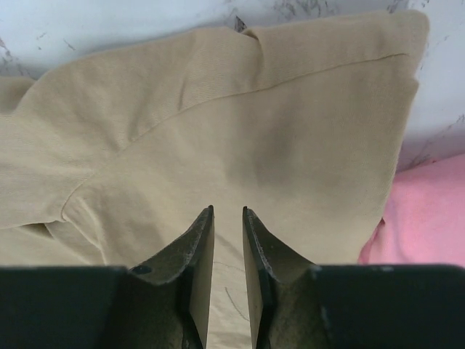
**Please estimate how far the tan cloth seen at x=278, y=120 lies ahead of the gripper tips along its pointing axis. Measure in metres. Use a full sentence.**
Along where the gripper points, the separation between its tips and the tan cloth seen at x=278, y=120 is 0.020 m.

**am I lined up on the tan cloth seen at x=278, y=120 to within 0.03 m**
nope

